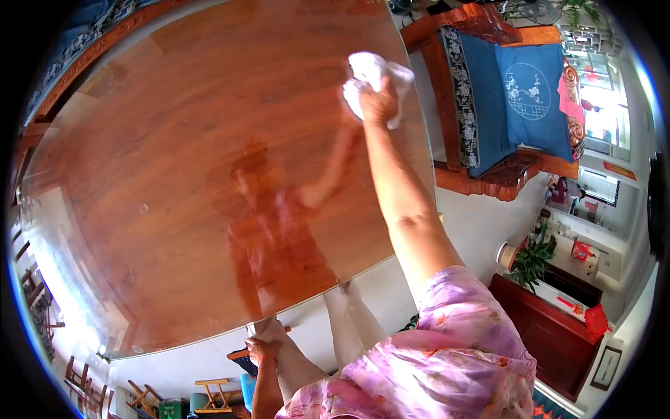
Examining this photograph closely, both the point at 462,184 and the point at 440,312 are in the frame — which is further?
the point at 462,184

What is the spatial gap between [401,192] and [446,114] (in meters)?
0.79

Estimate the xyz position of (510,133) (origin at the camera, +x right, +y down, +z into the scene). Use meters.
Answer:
(1.041, -0.451, 0.892)

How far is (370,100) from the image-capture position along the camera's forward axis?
39.0 centimetres

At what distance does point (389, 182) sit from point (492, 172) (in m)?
0.93

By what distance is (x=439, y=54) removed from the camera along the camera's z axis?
0.68 metres

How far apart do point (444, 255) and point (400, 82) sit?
394 mm

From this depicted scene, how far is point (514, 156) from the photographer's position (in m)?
0.98

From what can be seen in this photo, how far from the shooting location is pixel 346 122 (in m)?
0.49

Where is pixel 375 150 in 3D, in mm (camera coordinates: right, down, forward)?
(74, -109, 381)

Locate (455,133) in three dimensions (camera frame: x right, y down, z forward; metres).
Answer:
(0.564, -0.355, 0.849)

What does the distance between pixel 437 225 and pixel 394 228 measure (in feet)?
0.23

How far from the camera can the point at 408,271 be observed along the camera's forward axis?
282 mm

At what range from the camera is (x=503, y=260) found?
85.58 inches

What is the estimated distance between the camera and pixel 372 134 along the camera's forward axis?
0.39 meters

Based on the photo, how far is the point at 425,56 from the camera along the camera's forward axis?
30.08 inches

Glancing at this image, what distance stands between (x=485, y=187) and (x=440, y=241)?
0.84m

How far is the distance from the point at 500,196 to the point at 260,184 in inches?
37.55

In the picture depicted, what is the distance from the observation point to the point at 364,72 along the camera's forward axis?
400 mm
